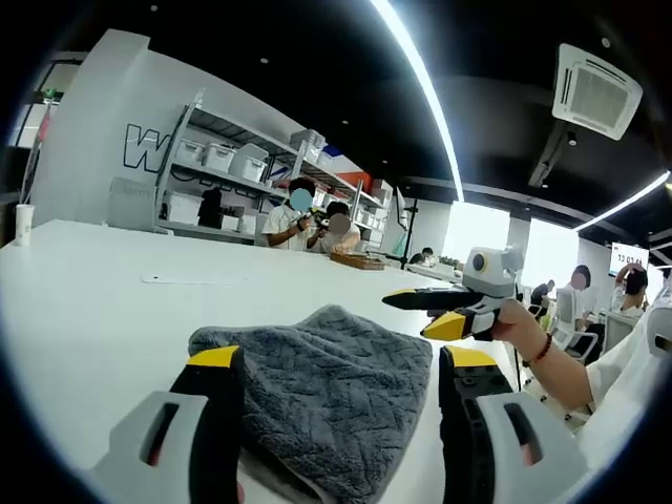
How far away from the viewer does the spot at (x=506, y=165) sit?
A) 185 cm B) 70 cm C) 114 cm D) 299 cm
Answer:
D
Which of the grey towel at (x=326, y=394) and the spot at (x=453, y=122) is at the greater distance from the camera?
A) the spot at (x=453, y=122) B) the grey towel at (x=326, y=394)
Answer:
A
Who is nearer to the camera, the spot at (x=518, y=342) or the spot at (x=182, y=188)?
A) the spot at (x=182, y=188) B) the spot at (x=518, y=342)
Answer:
B
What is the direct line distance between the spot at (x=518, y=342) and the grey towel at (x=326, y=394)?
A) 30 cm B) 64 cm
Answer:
A
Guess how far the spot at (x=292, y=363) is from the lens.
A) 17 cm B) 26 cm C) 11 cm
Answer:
A
